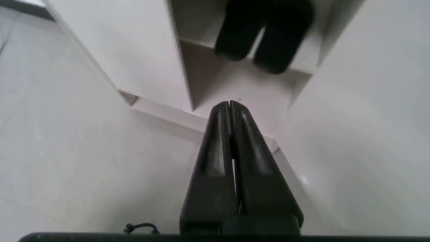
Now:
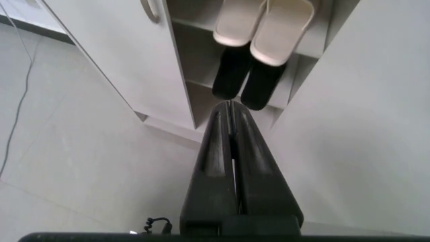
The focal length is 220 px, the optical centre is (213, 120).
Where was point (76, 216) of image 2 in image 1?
[46, 219]
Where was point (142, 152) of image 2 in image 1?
[128, 142]
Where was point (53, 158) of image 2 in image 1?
[22, 150]
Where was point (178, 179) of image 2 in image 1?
[171, 174]
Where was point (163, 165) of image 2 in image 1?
[154, 157]
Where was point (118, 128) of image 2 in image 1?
[102, 114]
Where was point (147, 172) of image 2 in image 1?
[134, 166]
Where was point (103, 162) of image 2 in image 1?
[82, 154]
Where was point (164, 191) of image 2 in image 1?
[154, 189]
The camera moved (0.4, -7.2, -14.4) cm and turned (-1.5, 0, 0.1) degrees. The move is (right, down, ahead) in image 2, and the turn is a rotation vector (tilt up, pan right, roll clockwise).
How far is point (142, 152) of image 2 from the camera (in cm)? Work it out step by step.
Match in image 1: (128, 142)
Lens distortion: small
Corrected for the turn = (128, 142) rotated by (1.5, 0, -0.1) degrees = (128, 136)
Shift in y = 136 − 152 = -16 px
Pixels from centre = 136 − 120 = 16 px
Depth = (focal length × move down − pixels from centre × move ahead) / shift = (220 × (-7.2) − 16 × (-14.4)) / (-16) = (-1584 − (-230.4)) / (-16) = -1353.6 / (-16) = 84.6 cm
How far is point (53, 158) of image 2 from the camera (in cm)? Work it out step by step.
Match in image 1: (22, 150)
Lens distortion: small
Corrected for the turn = (22, 150) rotated by (1.5, 0, -0.1) degrees = (23, 144)
Shift in x = 23 − 53 = -30 px
Pixels from centre = 23 − 213 = -190 px
Depth = (focal length × move right − pixels from centre × move ahead) / shift = (220 × 0.4 − (-190) × (-14.4)) / (-30) = (88 − 2736) / (-30) = -2648 / (-30) = 88.3 cm
